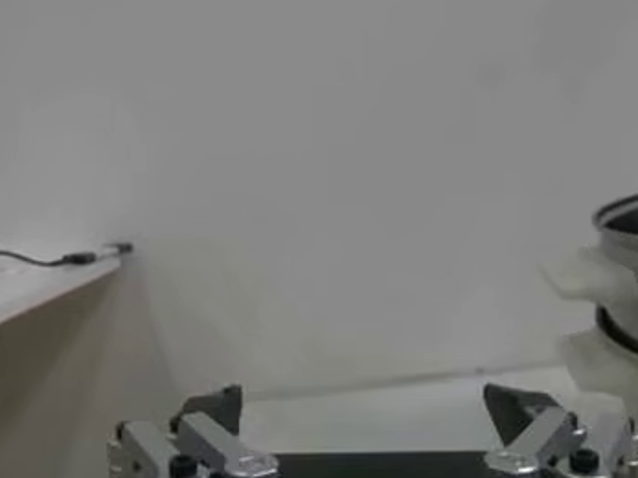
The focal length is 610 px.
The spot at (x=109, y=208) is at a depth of 29.6 inches.
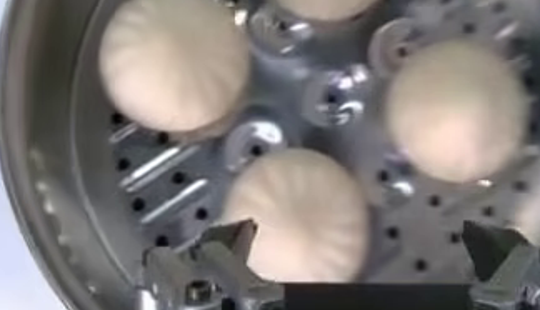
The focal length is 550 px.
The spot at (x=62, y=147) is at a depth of 11.4 inches.
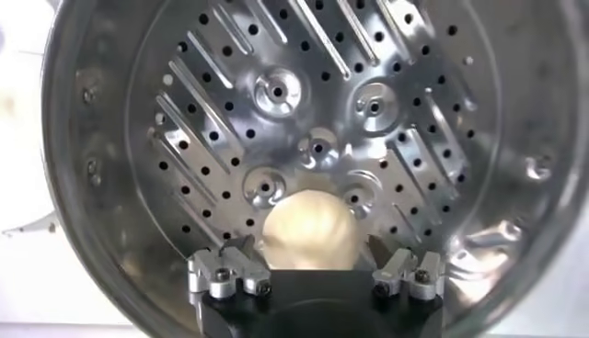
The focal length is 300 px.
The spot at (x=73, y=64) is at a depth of 5.8 inches.
